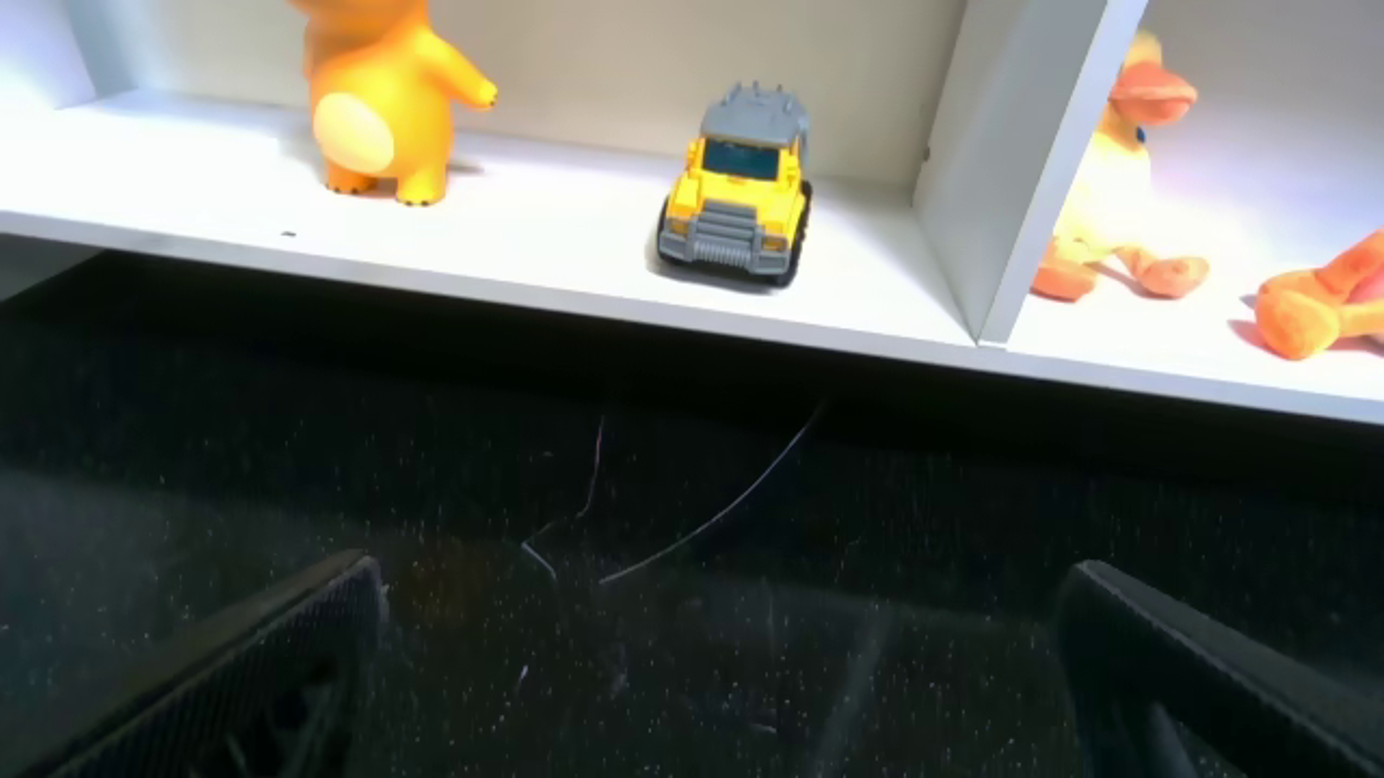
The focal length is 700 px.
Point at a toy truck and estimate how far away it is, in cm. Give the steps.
Position in the image: (736, 184)
Edge pixels: (685, 166), (809, 196)
Apparent span = sqrt((809 - 685)^2 + (196 - 166)^2) = 128 px
Actual span: about 5.4 cm
Depth = focal length * actual span / apparent span = 700 * 5.4 / 128 = 29.5 cm
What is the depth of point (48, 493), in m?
0.300
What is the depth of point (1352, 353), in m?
0.330
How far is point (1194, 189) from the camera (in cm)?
38.5
